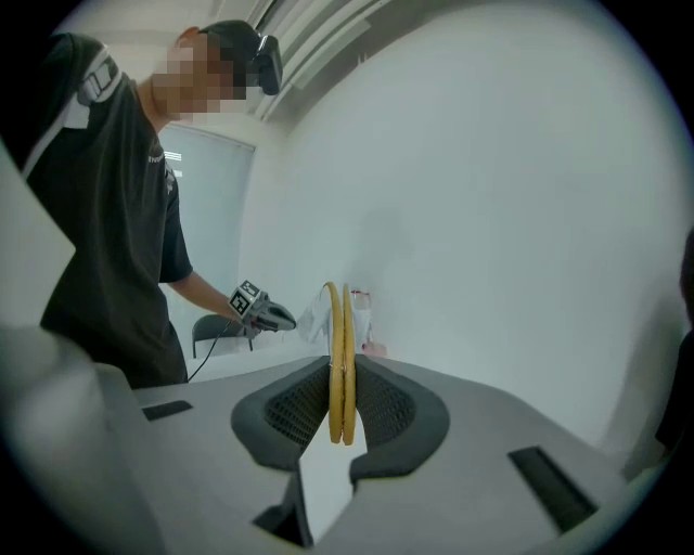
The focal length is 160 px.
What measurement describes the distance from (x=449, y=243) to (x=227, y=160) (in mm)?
1817

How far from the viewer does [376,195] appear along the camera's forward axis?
587mm

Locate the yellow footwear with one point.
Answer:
(338,335)

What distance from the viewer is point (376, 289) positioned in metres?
0.570

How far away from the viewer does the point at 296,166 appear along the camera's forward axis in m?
1.122

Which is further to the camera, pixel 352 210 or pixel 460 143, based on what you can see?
pixel 352 210

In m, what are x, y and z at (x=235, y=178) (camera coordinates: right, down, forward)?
(-0.991, -0.872, 1.193)

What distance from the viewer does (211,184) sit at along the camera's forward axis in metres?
1.073

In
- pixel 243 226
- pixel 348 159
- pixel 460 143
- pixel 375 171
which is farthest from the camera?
pixel 243 226

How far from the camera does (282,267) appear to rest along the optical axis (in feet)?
3.622

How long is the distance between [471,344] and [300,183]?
1.242 meters

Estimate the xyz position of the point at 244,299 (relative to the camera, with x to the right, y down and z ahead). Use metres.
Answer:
(-0.261, 0.066, 0.382)

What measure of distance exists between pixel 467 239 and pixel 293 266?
0.907 metres

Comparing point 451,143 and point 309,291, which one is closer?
point 451,143

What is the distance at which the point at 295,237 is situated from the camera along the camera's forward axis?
1010mm

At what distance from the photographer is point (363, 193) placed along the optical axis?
633 millimetres

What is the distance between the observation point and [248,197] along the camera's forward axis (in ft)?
4.181

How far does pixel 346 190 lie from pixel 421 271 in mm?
507
